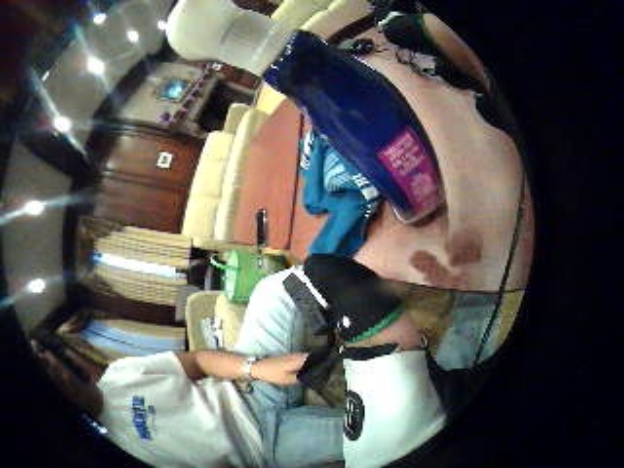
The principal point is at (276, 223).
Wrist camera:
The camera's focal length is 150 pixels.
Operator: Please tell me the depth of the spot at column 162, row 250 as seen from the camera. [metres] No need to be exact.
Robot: 2.61 metres
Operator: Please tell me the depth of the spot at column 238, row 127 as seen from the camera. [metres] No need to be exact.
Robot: 1.71 metres
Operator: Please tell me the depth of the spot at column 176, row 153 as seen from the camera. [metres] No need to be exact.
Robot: 2.80 metres
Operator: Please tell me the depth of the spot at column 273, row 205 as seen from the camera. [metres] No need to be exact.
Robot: 0.55 metres
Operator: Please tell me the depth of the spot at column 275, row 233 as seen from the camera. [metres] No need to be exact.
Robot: 0.50 metres
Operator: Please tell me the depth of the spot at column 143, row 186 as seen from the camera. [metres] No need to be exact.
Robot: 2.51 metres
